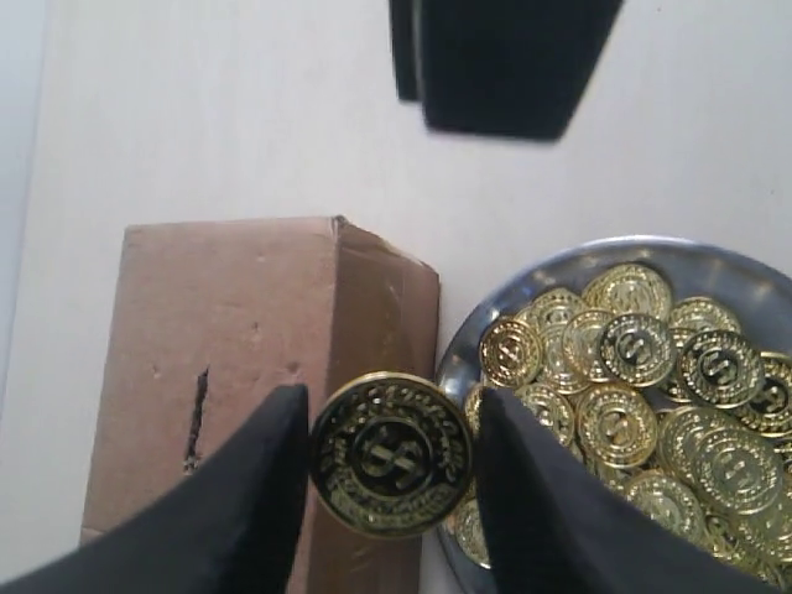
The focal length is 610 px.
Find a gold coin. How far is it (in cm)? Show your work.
Location: (392, 454)
Edges: (392, 373), (392, 537)
Size in pixels = 537 − 373 = 164 px
Physical size ≈ 3.0 cm
Distance = focal length × physical size ÷ size in pixels = 610 × 3.0 ÷ 164 = 11.2 cm
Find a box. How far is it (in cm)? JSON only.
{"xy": [223, 334], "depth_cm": 27.5}
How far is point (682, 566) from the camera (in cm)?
6.4
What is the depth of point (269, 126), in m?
0.430
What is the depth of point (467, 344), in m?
0.319
